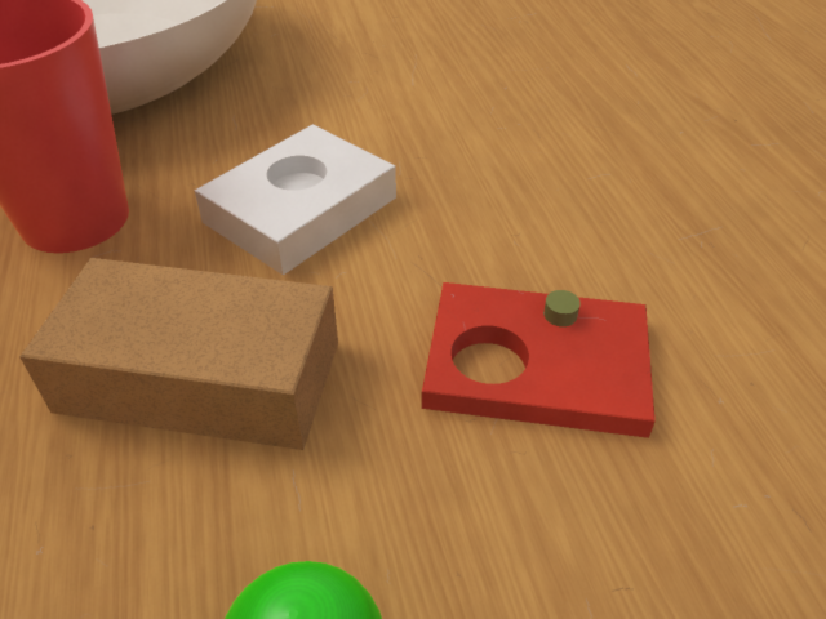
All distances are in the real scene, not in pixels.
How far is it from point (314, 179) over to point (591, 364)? ~6.9 in
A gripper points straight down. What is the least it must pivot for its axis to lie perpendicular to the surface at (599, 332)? ~0 deg
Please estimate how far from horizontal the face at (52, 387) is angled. ~90 deg
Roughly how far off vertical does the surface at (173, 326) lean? ~90 deg
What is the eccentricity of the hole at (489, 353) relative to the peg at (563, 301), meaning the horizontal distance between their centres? ~1.5 in
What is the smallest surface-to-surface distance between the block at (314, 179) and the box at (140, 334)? ~1.5 in
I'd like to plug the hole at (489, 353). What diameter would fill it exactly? ~1.2 in
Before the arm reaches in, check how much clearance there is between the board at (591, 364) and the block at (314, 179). ~2.6 in
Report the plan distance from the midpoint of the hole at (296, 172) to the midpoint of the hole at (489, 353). ~5.6 in
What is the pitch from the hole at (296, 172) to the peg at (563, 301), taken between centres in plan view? ~5.9 in
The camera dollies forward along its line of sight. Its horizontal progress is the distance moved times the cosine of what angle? ~45 deg
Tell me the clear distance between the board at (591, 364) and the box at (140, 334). ~1.6 in
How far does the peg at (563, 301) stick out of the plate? ~0.3 in
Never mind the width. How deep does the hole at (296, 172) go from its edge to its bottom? ~0.4 in
